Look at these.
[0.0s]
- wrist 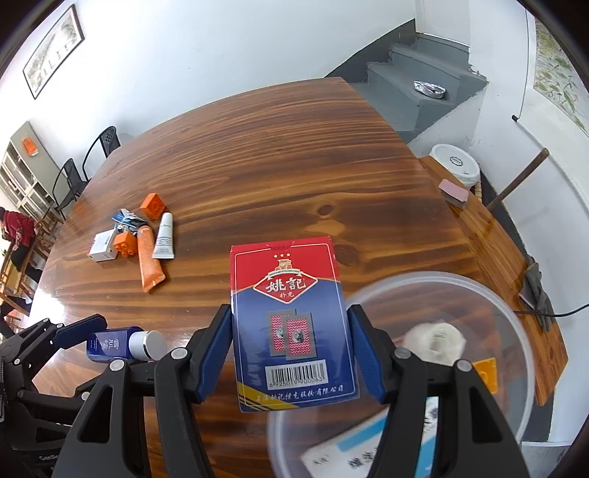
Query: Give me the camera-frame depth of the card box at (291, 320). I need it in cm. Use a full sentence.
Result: The z-distance from the camera to the card box at (291, 320) is 10.5 cm.
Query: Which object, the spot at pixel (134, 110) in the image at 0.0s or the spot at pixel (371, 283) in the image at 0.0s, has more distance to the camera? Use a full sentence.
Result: When the spot at pixel (134, 110) in the image at 0.0s and the spot at pixel (371, 283) in the image at 0.0s are compared by camera distance, the farther is the spot at pixel (134, 110) in the image at 0.0s.
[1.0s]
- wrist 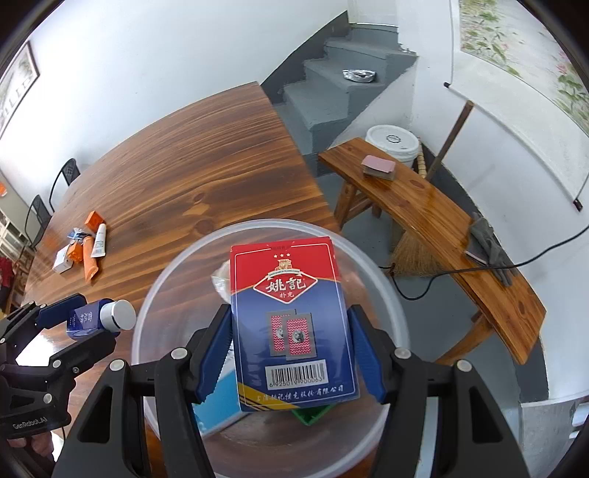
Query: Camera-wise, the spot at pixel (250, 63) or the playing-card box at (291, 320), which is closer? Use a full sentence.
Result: When the spot at pixel (250, 63) and the playing-card box at (291, 320) are compared by distance to the camera, the closer is the playing-card box at (291, 320).
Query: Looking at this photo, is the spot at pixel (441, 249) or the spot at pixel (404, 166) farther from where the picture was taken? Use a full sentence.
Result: Of the spot at pixel (441, 249) and the spot at pixel (404, 166), the one sitting further away is the spot at pixel (404, 166).
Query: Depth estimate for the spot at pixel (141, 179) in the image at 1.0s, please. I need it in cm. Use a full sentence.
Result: The camera sees the spot at pixel (141, 179) in the image at 1.0s at a depth of 38.3 cm.
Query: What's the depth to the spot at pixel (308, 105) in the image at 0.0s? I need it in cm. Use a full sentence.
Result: The spot at pixel (308, 105) in the image at 0.0s lies at roughly 44.1 cm from the camera.
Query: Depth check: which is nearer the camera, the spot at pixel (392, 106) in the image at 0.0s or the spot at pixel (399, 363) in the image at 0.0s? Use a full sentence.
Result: The nearer to the camera, of the spot at pixel (392, 106) in the image at 0.0s and the spot at pixel (399, 363) in the image at 0.0s, is the spot at pixel (399, 363) in the image at 0.0s.
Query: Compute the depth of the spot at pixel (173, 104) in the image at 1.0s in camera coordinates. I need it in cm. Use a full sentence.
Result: The z-distance from the camera to the spot at pixel (173, 104) in the image at 1.0s is 143.5 cm.
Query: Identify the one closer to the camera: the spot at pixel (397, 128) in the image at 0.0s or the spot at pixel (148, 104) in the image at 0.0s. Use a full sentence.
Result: When the spot at pixel (397, 128) in the image at 0.0s and the spot at pixel (148, 104) in the image at 0.0s are compared by distance to the camera, the closer is the spot at pixel (397, 128) in the image at 0.0s.
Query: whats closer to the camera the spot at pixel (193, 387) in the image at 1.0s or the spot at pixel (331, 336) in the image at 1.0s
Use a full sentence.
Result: Of the spot at pixel (193, 387) in the image at 1.0s and the spot at pixel (331, 336) in the image at 1.0s, the camera is closer to the spot at pixel (193, 387) in the image at 1.0s.
